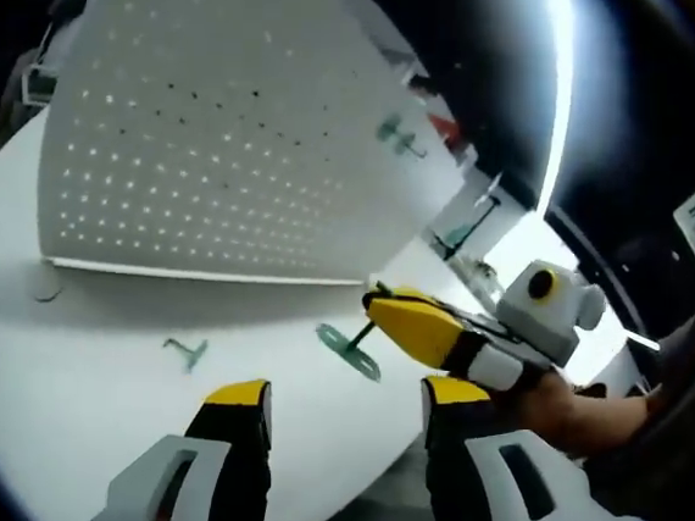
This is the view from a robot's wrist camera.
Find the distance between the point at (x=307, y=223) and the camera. The point at (x=307, y=223) lies at roughly 0.384 m from the camera.
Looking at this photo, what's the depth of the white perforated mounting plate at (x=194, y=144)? From the viewpoint of this photo, the white perforated mounting plate at (x=194, y=144) is 0.197 m away.
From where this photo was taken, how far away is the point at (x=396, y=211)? From the viewpoint of this photo, the point at (x=396, y=211) is 0.502 m away.
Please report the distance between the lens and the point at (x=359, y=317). Seen from the camera, the point at (x=359, y=317) lies at a depth of 0.553 m.
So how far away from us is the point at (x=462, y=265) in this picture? The point at (x=462, y=265) lies at roughly 3.291 m from the camera.
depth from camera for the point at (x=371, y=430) From the viewpoint of this photo, the point at (x=371, y=430) is 0.330 m away.
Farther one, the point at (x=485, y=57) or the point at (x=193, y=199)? Between the point at (x=193, y=199) and the point at (x=485, y=57), the one that lies farther from the camera is the point at (x=485, y=57).
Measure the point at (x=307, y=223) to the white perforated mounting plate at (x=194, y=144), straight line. From the point at (x=307, y=223) to the white perforated mounting plate at (x=194, y=144) it is 0.213 m.
